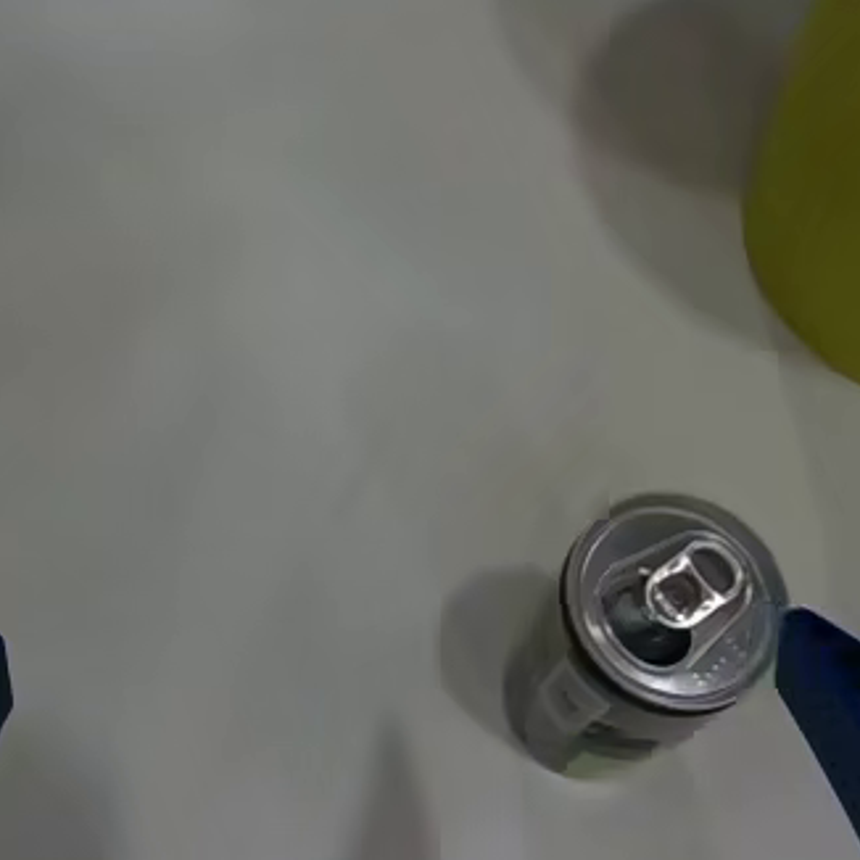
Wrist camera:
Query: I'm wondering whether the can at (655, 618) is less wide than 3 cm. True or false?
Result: False.
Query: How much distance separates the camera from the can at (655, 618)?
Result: Approx. 23.8 cm.
